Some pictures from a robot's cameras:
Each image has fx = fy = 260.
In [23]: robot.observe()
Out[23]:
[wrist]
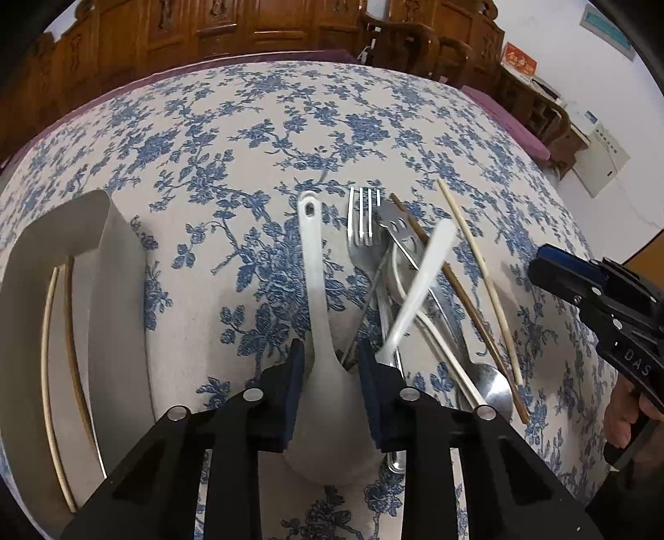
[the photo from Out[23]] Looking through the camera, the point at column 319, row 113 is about 246 mm away.
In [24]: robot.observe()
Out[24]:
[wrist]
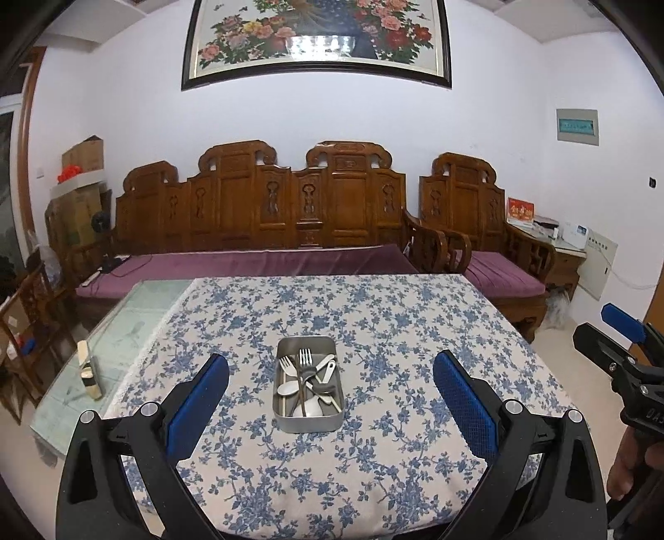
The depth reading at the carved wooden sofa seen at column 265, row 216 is 1488 mm.
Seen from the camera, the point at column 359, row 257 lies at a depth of 1381 mm.
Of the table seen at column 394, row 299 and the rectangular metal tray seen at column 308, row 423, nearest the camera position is the rectangular metal tray.
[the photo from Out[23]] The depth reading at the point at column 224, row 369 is 122 mm.
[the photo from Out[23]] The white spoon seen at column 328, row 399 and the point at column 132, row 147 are 312 mm apart.
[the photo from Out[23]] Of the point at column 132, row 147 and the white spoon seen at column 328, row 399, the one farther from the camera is the point at column 132, row 147.
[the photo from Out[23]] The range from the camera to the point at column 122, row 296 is 100 mm.
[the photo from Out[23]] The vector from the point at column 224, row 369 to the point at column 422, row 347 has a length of 115 mm.
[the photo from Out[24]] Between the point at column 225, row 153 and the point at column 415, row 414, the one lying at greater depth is the point at column 225, row 153.
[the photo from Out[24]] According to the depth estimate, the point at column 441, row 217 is 1540 mm from the camera.
